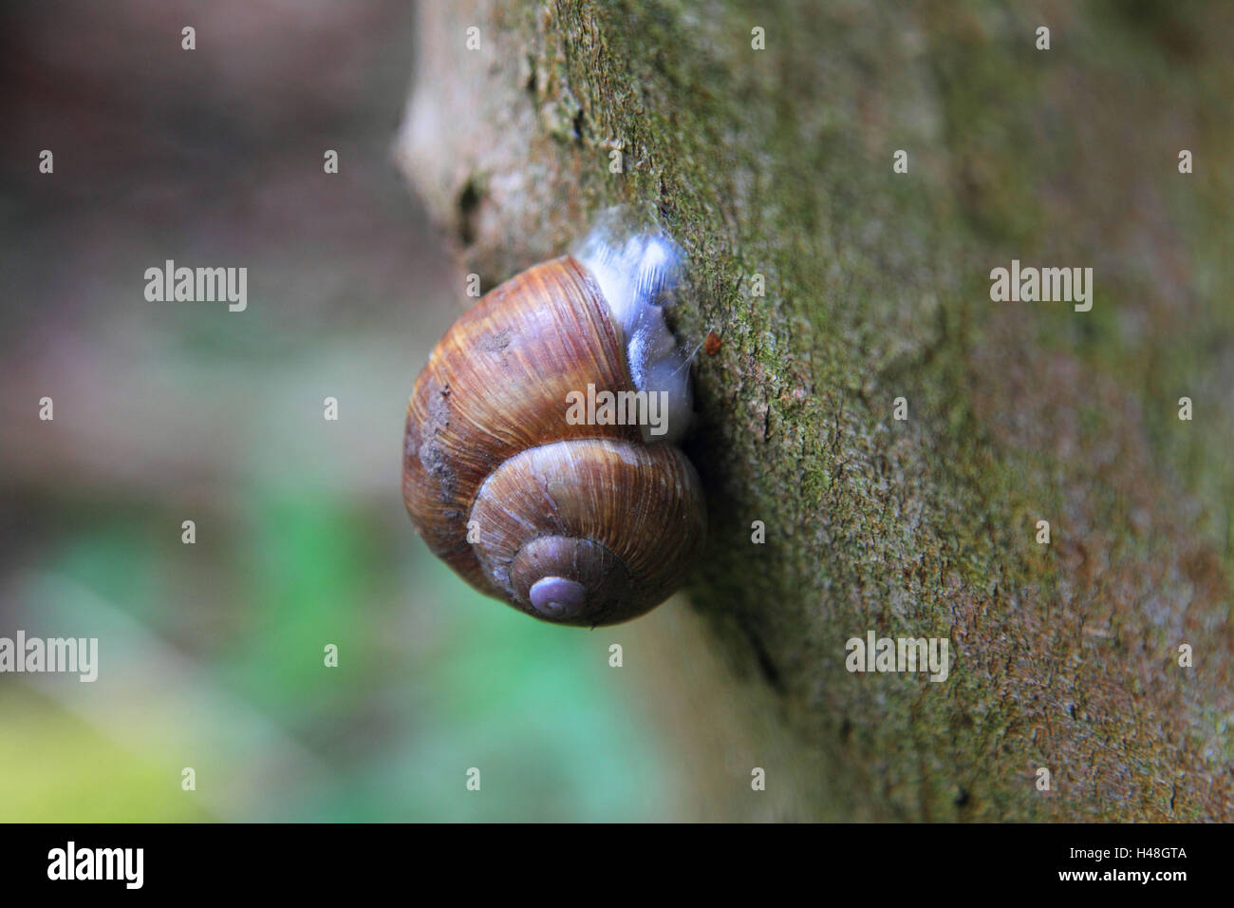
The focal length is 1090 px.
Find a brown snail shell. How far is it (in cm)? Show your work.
Location: (547, 463)
Opposite edges: (525, 271), (576, 623)
Span in the image = √((576 - 525)² + (623 - 271)²) = 356 px
True span ≈ 3.7 cm
Distance from the camera = focal length × true span / span in the image = 1090 × 3.7 / 356 = 11.3 cm
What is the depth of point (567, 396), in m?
0.111
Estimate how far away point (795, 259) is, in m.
0.084
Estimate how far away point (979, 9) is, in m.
0.071
